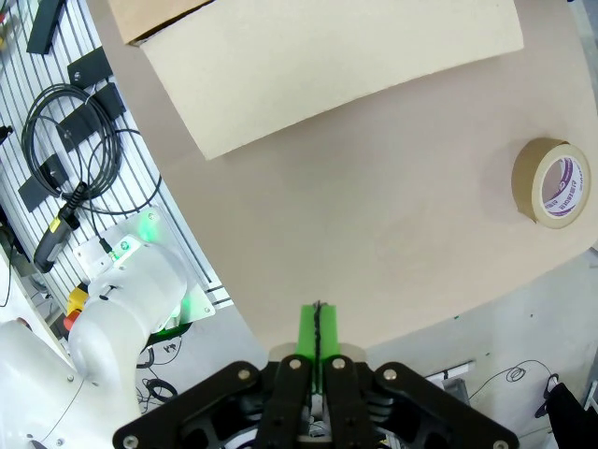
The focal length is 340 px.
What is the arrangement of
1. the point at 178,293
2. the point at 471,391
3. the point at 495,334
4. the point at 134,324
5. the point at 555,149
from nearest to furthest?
the point at 555,149
the point at 134,324
the point at 178,293
the point at 495,334
the point at 471,391

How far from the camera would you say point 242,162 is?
0.374m

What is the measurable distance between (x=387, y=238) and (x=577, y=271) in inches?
70.89

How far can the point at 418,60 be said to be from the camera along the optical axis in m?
0.230

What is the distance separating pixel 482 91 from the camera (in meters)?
0.328

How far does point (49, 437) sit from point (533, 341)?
2.216m

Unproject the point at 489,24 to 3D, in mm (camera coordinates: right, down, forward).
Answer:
(161, -176, 211)

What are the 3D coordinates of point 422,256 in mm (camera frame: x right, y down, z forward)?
(160, 31, 413)

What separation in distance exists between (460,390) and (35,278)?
6.759ft

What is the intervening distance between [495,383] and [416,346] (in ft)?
2.501

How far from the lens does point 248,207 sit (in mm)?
394

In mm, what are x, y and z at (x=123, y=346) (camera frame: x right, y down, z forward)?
(-238, 154, 391)

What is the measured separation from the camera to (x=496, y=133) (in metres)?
0.346

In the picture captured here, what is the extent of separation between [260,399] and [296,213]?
1.008 ft

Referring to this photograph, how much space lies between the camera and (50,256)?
0.565 meters

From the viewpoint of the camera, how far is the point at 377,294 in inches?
17.17

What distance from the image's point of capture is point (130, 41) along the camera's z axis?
230 millimetres

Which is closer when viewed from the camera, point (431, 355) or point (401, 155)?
point (401, 155)

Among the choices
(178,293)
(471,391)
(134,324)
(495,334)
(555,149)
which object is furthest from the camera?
(471,391)

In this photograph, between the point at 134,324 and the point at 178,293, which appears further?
the point at 178,293

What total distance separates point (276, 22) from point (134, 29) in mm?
124

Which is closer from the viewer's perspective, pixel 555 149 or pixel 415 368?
pixel 555 149

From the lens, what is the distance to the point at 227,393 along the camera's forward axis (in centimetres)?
9.0
